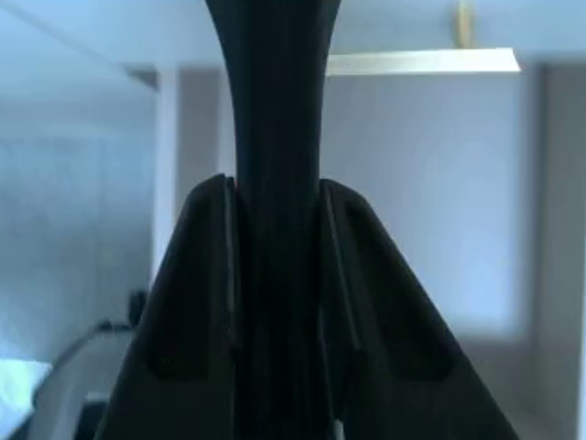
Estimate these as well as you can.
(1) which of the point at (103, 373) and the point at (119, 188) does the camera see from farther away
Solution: point at (119, 188)
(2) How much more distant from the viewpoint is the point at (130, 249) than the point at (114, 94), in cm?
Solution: 52.2
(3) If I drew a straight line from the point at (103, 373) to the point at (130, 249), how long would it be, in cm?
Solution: 34.0
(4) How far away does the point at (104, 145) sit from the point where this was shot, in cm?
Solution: 113.3
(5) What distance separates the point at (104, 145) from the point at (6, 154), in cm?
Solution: 21.4
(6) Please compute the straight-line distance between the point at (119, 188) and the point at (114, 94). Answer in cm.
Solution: 54.9
